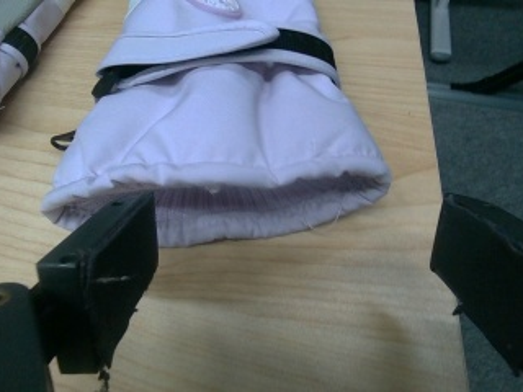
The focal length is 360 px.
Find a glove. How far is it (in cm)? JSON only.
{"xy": [223, 126], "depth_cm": 11.2}
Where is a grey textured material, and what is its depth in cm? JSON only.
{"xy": [514, 159], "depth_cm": 95.1}
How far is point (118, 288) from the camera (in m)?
0.074
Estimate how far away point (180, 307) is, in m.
0.117
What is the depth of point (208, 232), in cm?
13.0
